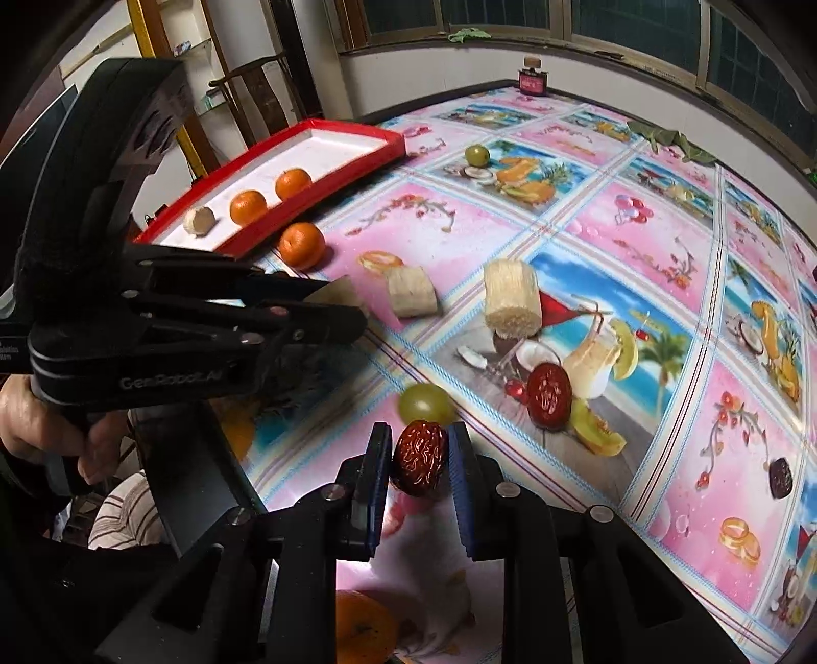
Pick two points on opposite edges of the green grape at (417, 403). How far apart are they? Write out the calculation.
Real size ≈ 2.6 cm
Edge pixels: (397, 403), (455, 405)
Apparent size = √((455 − 397)² + (405 − 403)²) = 58 px
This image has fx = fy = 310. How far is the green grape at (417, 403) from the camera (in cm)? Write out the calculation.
Depth = focal length × real size / apparent size = 310 × 2.6 / 58 = 13.9 cm
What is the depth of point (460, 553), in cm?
11.2
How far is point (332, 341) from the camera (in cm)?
14.9
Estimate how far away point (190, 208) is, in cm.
29.9
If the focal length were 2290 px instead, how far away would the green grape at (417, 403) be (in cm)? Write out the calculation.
Depth = focal length × real size / apparent size = 2290 × 2.6 / 58 = 102.7 cm
